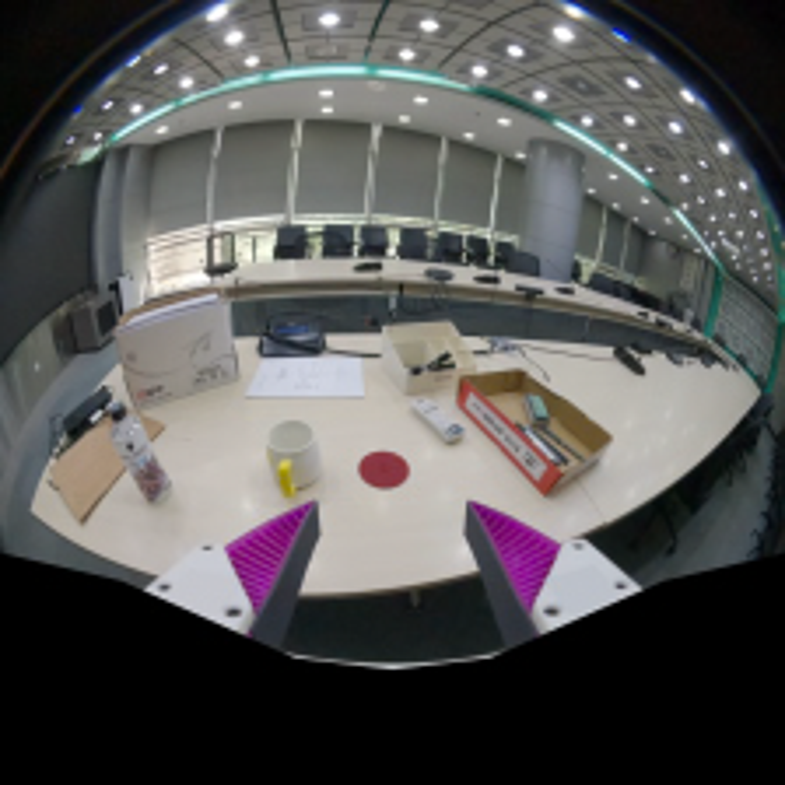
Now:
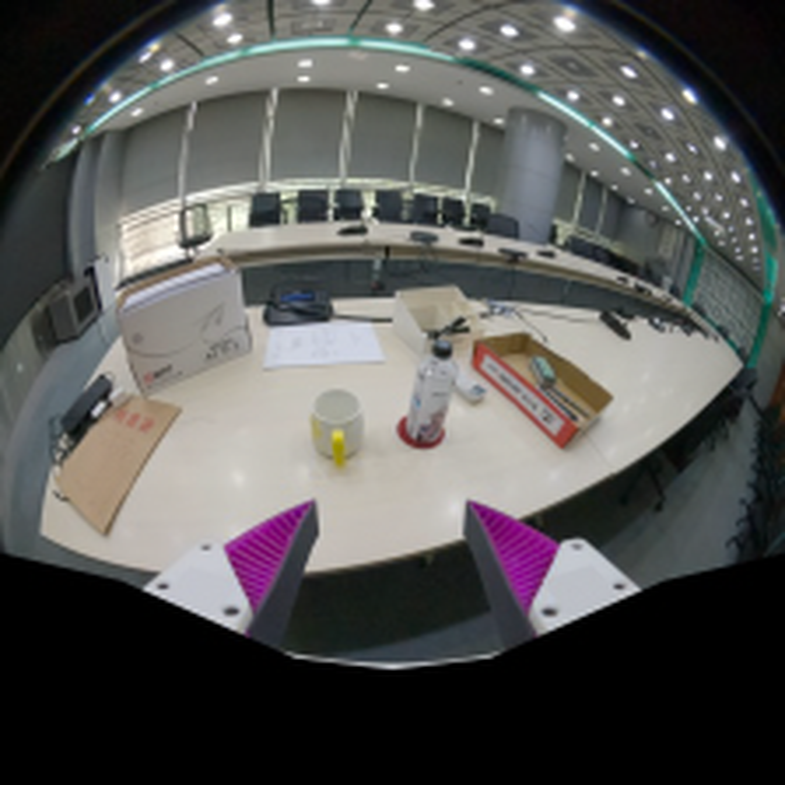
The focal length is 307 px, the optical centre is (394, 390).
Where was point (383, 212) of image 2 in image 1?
[407, 250]
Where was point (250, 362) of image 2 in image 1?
[236, 389]
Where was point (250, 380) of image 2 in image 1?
[231, 406]
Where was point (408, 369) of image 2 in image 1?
[387, 405]
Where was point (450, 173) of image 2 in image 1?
[474, 210]
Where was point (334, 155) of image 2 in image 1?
[359, 190]
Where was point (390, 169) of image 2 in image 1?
[415, 206]
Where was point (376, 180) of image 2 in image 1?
[401, 217]
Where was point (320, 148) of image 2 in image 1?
[345, 183]
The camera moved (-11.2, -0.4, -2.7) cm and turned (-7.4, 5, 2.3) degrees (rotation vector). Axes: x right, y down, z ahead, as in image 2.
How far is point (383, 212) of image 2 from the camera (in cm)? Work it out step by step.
Match in image 1: (407, 250)
Lens distortion: too large to triangulate
Estimated depth ~ 450.4 cm
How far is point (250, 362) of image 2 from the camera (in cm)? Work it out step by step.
Match in image 1: (236, 389)
Lens distortion: too large to triangulate
Estimated depth ~ 69.1 cm
